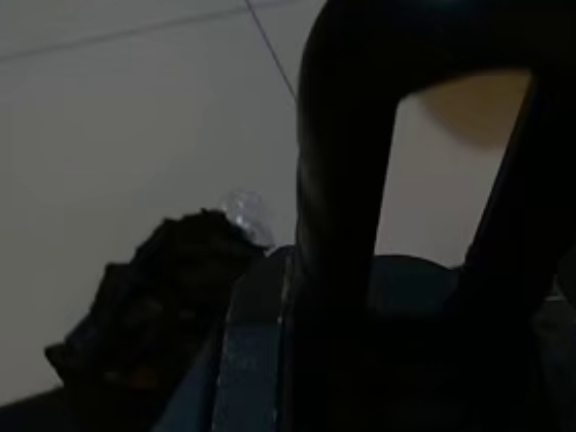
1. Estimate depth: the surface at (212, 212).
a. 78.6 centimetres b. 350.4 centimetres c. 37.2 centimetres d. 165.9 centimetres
a
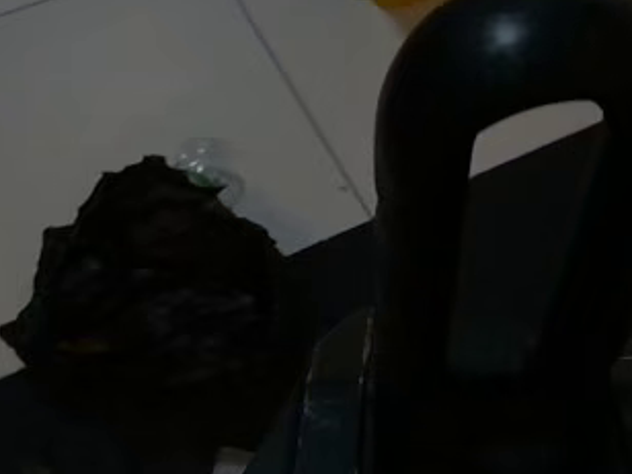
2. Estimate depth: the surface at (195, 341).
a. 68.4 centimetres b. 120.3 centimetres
a
